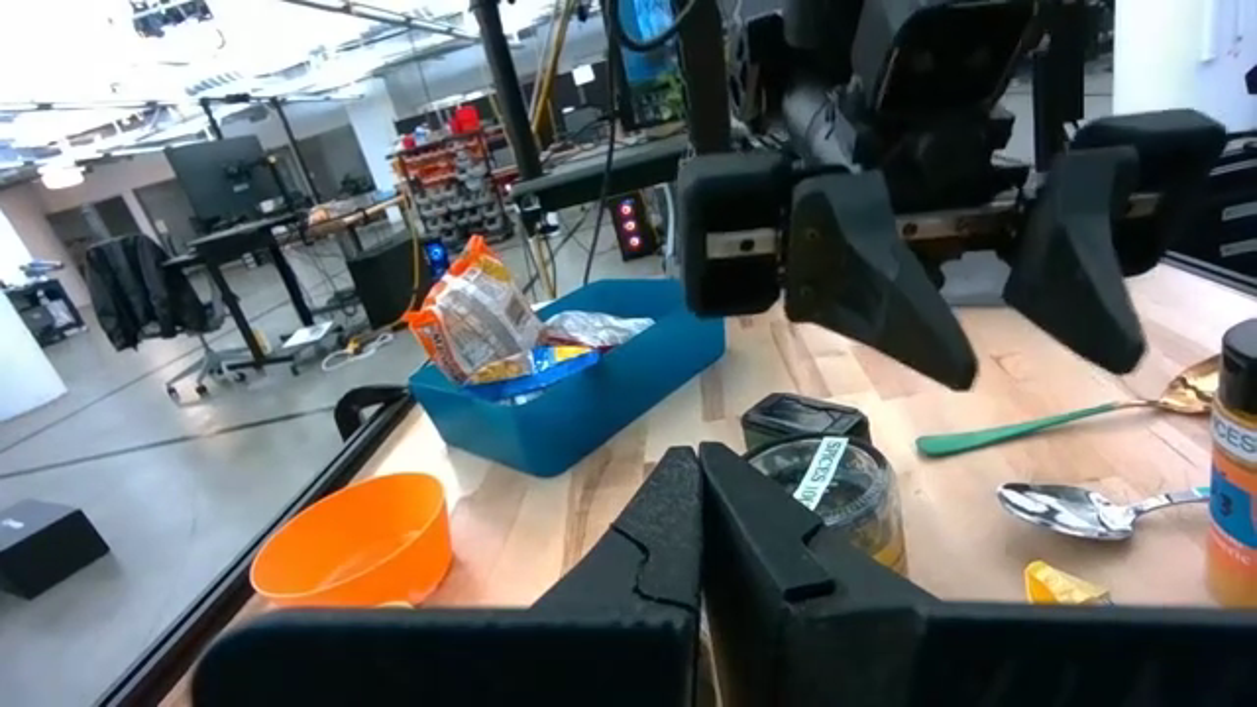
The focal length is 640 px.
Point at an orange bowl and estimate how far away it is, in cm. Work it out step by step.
Location: (350, 539)
Opposite edges: (264, 545), (448, 537)
Apparent span = √((448 - 264)² + (545 - 537)²) = 184 px
Actual span ≈ 11.9 cm
Depth = focal length · actual span / apparent span = 640 · 11.9 / 184 = 41.4 cm
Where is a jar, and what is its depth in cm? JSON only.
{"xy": [1224, 576], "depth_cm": 24.4}
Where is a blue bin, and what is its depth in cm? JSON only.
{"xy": [539, 435], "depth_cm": 46.6}
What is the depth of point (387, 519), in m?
0.44
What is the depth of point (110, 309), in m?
3.57
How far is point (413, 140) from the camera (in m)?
4.68
